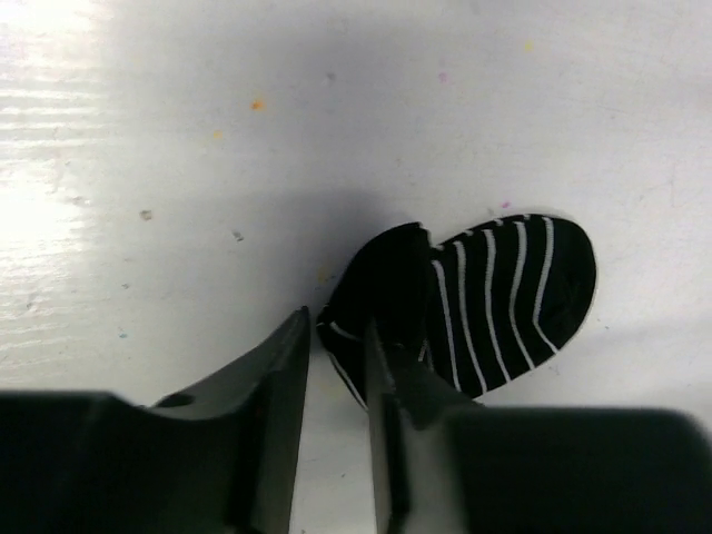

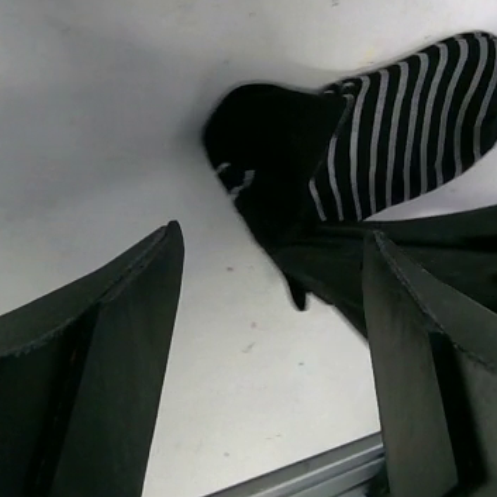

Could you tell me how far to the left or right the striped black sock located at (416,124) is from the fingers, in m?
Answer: 0.061 right
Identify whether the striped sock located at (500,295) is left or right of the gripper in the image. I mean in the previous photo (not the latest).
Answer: right
